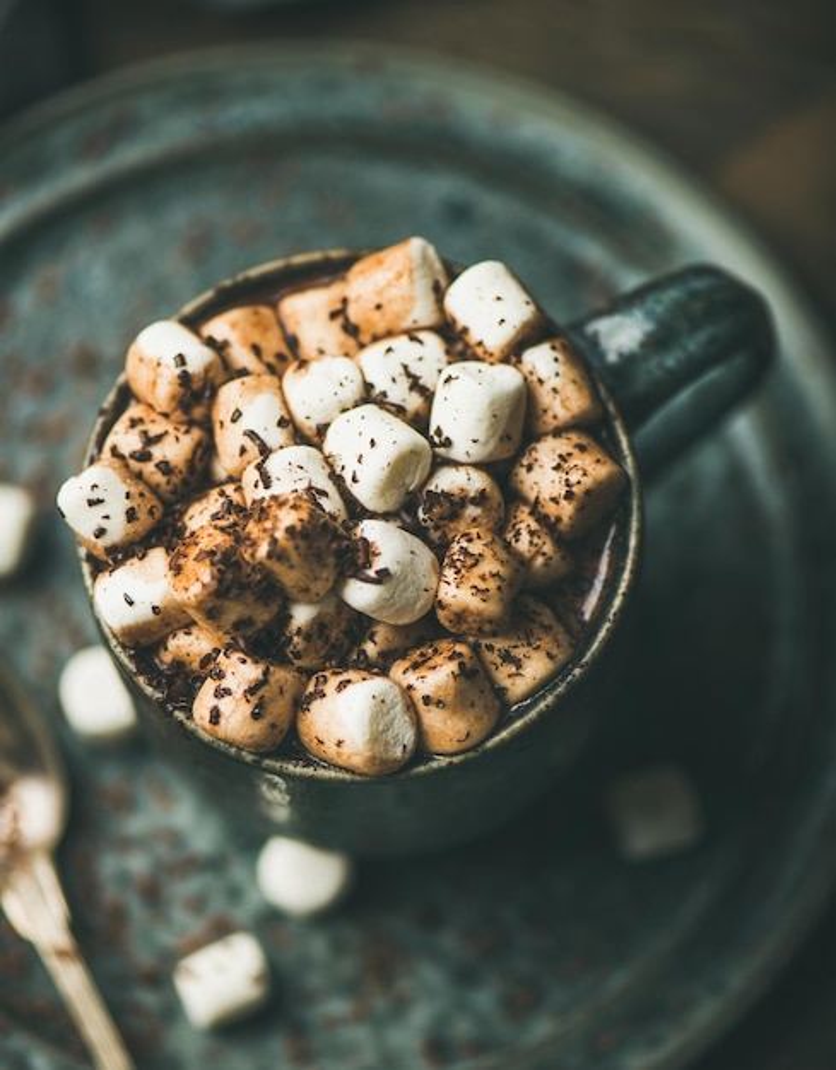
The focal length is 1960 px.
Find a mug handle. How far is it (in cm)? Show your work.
Location: (677, 356)
Edge pixels: (623, 416), (744, 284)
Size in the image = √((744 − 623)² + (416 − 284)²) = 179 px
Actual size ≈ 2.8 cm
Depth = focal length × actual size / size in the image = 1960 × 2.8 / 179 = 30.7 cm
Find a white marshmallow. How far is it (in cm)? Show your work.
Location: (376, 457)
Edge pixels: (337, 417), (416, 489)
Size in the image = √((416 − 337)² + (489 − 417)²) = 107 px
Actual size ≈ 1.5 cm
Depth = focal length × actual size / size in the image = 1960 × 1.5 / 107 = 27.5 cm
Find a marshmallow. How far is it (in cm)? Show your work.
Location: (358, 722)
Edge pixels: (303, 698), (414, 747)
Size in the image = √((414 − 303)² + (747 − 698)²) = 121 px
Actual size ≈ 1.7 cm
Depth = focal length × actual size / size in the image = 1960 × 1.7 / 121 = 27.5 cm
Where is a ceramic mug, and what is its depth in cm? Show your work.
Location: (573, 701)
Edge pixels: (291, 834), (727, 276)
Size in the image = √((727 − 291)² + (834 − 276)²) = 708 px
Actual size ≈ 11.1 cm
Depth = focal length × actual size / size in the image = 1960 × 11.1 / 708 = 30.7 cm
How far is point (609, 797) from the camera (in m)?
0.367
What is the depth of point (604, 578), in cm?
29.6
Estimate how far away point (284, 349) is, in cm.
29.9
